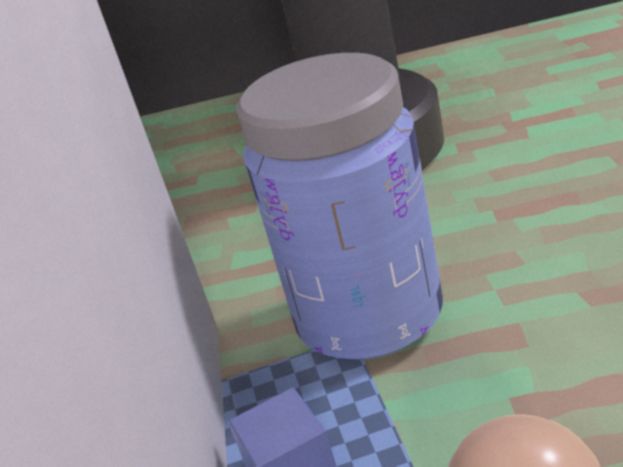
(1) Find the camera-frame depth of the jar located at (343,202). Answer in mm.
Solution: 261 mm.
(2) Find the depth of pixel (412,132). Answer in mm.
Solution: 271 mm.
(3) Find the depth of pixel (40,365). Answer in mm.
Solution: 132 mm.
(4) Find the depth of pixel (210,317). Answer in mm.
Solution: 329 mm.
